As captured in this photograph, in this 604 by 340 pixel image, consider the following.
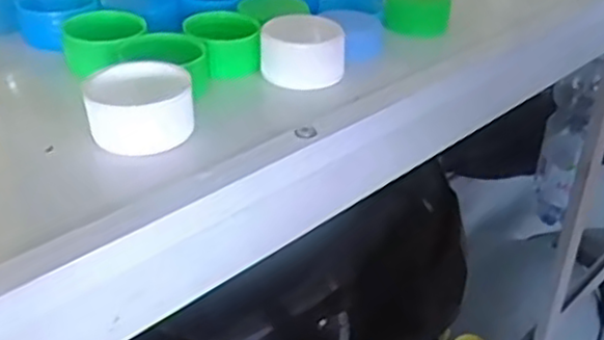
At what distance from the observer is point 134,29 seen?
30.6 centimetres

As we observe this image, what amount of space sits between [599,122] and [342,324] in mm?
249

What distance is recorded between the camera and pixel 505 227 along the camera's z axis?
1100mm

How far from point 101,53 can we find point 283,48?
0.222 feet

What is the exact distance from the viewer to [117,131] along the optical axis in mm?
254

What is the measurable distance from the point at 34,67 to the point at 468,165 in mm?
631

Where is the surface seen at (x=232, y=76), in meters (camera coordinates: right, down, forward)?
(-0.027, -0.038, 0.304)

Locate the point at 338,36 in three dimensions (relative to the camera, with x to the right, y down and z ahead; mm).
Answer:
(15, -54, 303)

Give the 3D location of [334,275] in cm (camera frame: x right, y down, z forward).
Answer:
(2.5, 7.8, 54.8)

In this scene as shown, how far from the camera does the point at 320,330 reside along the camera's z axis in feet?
1.741

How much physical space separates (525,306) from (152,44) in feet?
3.064

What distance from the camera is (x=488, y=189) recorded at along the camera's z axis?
1.098 m

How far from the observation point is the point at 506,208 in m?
1.094

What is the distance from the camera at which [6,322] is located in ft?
0.671

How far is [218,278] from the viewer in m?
0.255

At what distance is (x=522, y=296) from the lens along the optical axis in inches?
43.43

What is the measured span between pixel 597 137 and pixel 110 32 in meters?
0.397

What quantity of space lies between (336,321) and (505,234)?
630 millimetres
